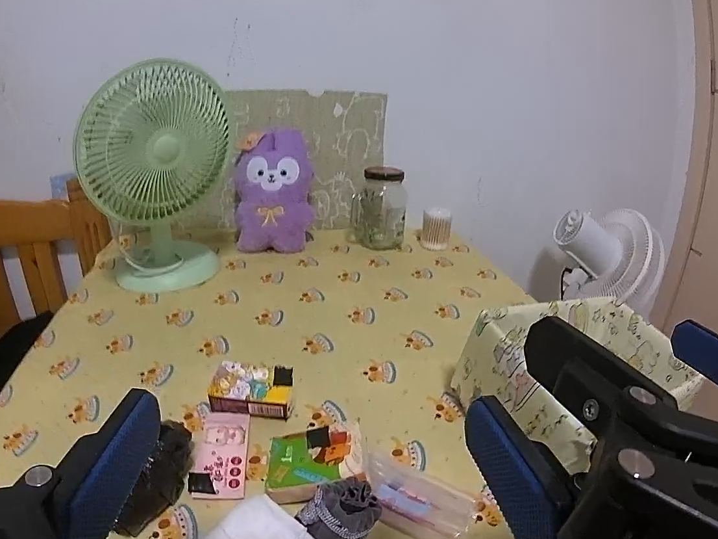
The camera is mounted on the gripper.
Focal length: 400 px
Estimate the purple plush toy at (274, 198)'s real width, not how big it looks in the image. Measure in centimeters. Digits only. 12.8
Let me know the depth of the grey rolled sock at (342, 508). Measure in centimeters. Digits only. 20.5
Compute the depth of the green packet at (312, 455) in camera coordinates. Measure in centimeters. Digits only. 26.9
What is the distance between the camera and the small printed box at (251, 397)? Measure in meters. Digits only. 0.336
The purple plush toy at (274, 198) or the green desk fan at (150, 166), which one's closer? green desk fan
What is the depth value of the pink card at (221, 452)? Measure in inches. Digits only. 11.6
